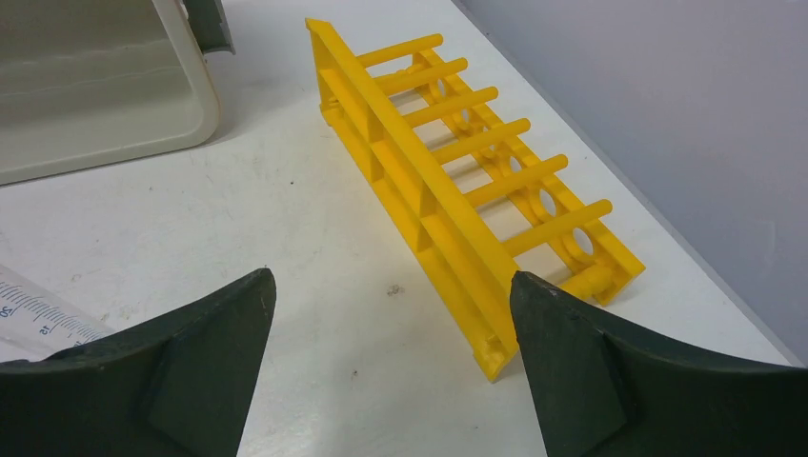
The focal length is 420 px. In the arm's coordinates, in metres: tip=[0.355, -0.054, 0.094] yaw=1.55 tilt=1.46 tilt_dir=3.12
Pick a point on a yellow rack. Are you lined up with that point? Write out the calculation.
Yellow rack: pixel (470, 271)
Spot straight below the gripper: (396, 356)
Offset right in the image ≈ 0.036 m
Offset up in the image ≈ 0.027 m
Image right, in the arm's axes = (cos(yaw), sin(yaw)) = (cos(1.55), sin(1.55)) = (0.021, 1.000)
Image up, in the arm's axes = (-sin(yaw), cos(yaw)) = (-1.000, 0.021)
Move = offset right · image right + offset up · image up = 0.036 · (0.021, 1.000) + 0.027 · (-1.000, 0.021) = (-0.026, 0.037) m
Goal = tip + move = (0.355, -0.054) + (-0.026, 0.037) = (0.329, -0.017) m
Distance to move = √((-0.026)² + 0.037²) = 0.045 m
Lined up (within 0.02 m)? 0.045 ≥ 0.02, so no
